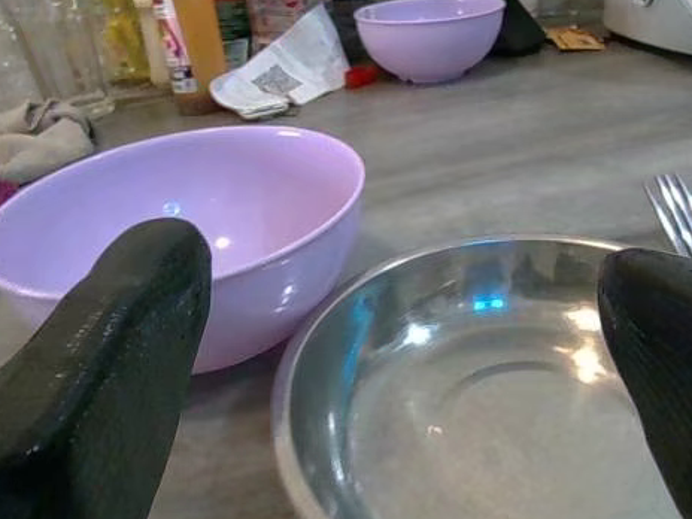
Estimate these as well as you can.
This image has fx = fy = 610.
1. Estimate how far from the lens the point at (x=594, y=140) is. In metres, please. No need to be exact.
Roughly 0.40 metres from the viewpoint.
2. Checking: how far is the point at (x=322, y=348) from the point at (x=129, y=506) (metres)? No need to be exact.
roughly 0.13 metres
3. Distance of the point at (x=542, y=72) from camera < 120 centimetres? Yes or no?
yes
